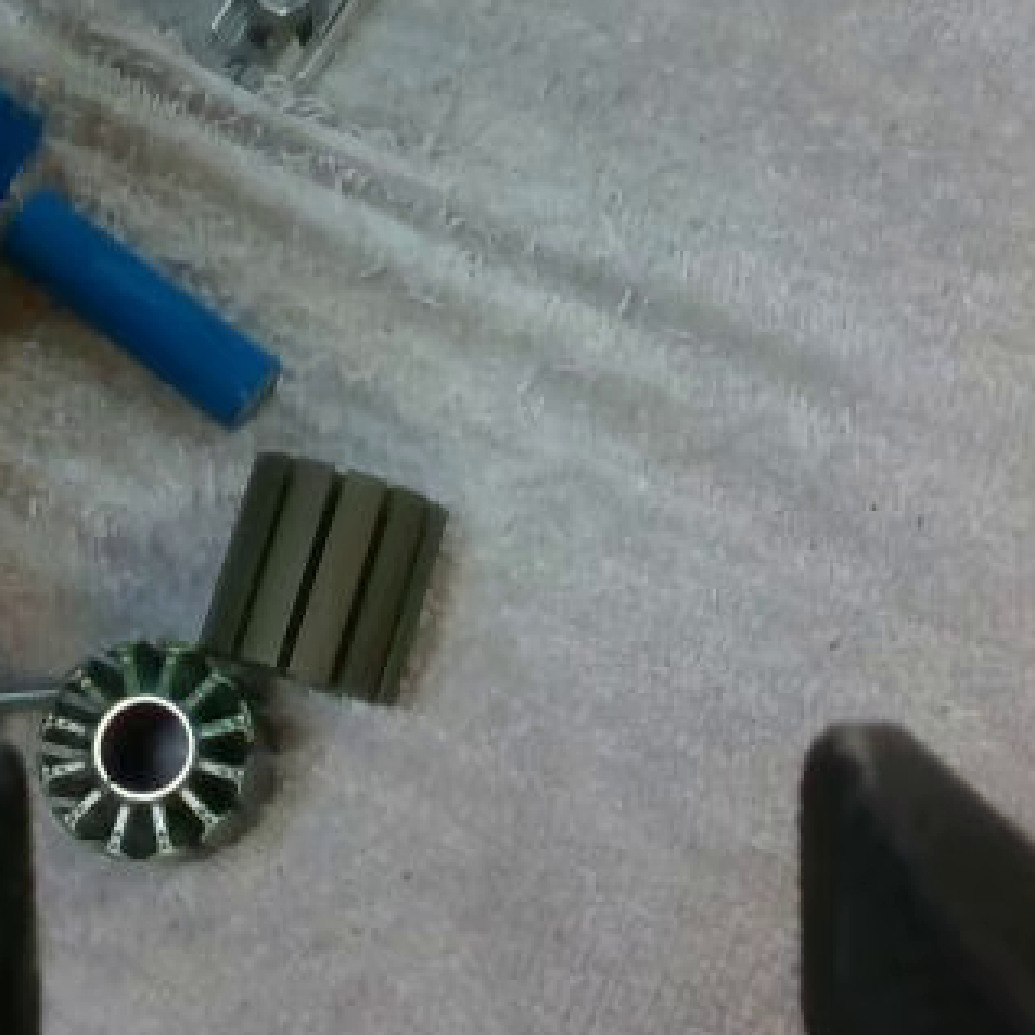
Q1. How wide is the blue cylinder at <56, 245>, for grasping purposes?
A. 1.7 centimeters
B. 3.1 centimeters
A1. A

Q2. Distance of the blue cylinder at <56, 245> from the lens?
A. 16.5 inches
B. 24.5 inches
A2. A

